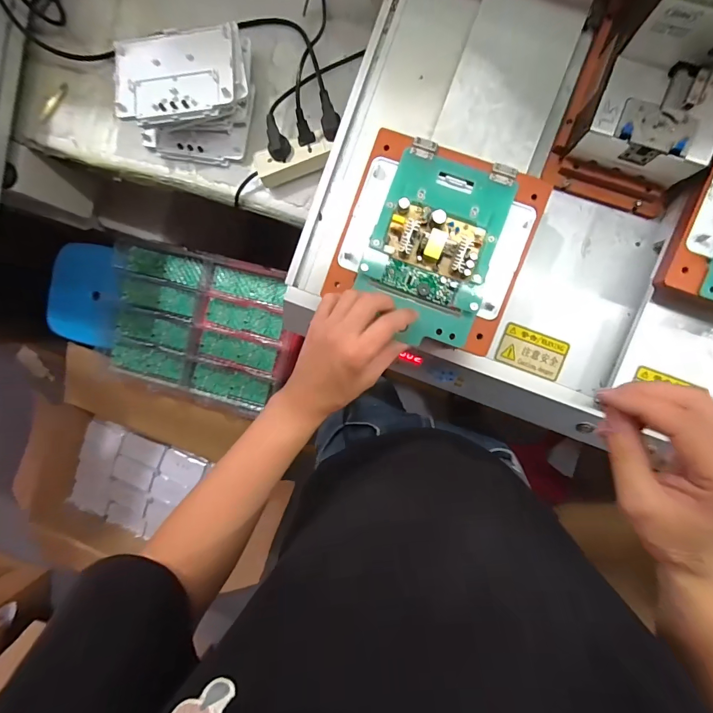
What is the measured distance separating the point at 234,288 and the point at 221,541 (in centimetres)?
71.2

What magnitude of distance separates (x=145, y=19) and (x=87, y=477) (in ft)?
4.187

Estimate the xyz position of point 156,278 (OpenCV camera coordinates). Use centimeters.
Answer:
(-51.5, -20.1, 97.5)

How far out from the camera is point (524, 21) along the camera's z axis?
0.428 metres

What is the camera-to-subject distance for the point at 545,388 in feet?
1.522

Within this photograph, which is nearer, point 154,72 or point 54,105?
point 154,72

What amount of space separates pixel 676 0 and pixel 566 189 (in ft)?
0.567

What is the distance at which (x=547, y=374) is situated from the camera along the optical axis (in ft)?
1.537

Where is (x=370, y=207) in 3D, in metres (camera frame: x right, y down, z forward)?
(0.016, -0.169, 0.426)

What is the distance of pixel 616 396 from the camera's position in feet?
0.799

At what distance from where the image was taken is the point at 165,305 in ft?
3.192

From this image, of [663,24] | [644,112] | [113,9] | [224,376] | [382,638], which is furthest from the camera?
[224,376]

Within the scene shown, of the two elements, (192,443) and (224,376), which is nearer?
(224,376)

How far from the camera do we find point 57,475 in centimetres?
122.4

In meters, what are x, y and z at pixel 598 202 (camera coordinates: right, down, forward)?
(0.295, -0.188, 0.456)

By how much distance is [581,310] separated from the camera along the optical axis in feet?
1.520

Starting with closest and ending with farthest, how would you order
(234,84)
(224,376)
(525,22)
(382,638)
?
(382,638), (525,22), (234,84), (224,376)

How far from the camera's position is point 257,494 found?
1.190ft

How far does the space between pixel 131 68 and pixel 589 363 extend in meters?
0.794

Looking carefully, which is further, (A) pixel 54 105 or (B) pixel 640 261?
(A) pixel 54 105

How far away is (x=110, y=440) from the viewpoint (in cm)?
124.2

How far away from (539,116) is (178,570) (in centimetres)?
59.6

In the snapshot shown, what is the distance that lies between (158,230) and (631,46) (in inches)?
39.49
